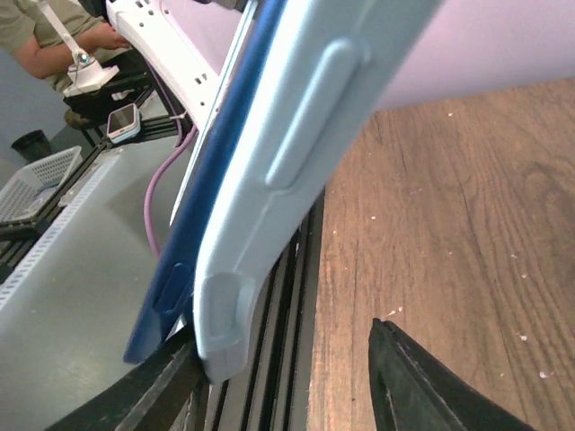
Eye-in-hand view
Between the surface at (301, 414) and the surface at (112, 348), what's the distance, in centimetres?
25.4 cm

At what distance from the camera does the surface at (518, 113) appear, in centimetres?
53.6 cm

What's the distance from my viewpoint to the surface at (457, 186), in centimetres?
46.7 cm

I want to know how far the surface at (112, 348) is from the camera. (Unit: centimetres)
43.1 cm

